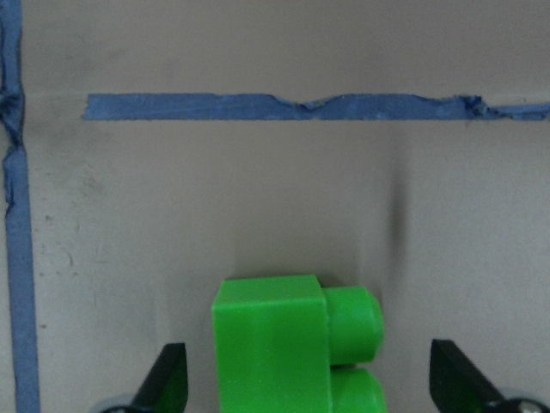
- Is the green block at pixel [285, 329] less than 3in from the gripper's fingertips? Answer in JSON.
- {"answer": true}
